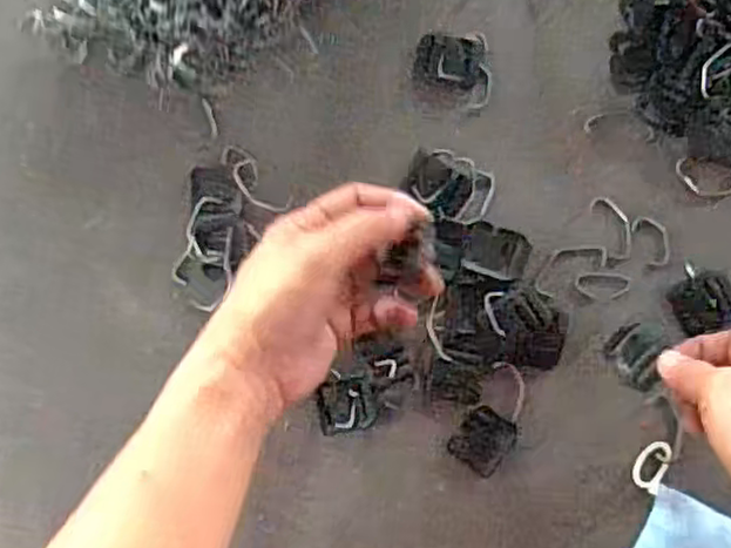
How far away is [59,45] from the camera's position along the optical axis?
473mm

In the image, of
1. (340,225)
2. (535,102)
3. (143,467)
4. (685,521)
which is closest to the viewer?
(143,467)

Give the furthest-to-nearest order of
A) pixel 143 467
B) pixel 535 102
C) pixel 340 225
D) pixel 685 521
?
1. pixel 535 102
2. pixel 685 521
3. pixel 340 225
4. pixel 143 467

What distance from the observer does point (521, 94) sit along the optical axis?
1.458 feet

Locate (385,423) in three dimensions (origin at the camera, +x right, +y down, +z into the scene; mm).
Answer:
(12, 83, 444)

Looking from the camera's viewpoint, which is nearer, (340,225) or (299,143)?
(340,225)

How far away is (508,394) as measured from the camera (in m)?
0.436

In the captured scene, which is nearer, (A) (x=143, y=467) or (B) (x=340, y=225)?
(A) (x=143, y=467)

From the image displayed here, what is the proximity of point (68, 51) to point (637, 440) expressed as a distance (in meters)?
0.392

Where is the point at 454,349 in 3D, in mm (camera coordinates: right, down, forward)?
(50, 42, 438)

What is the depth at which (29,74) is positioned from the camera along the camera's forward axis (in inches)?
18.78

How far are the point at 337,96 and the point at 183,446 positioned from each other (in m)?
0.224

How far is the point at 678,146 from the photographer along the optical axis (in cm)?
43.1

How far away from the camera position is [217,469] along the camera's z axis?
31.9 cm

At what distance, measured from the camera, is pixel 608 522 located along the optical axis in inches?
16.75

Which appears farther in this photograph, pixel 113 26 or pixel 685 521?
pixel 113 26

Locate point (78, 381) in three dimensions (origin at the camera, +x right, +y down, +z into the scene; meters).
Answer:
(-0.162, 0.061, 0.469)

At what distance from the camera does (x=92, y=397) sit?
0.466 meters

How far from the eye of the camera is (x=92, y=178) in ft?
1.547

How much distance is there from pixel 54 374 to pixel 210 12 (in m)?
0.223

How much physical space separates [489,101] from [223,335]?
0.212 metres

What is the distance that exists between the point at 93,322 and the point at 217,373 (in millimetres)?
178

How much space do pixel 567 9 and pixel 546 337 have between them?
18.7 cm
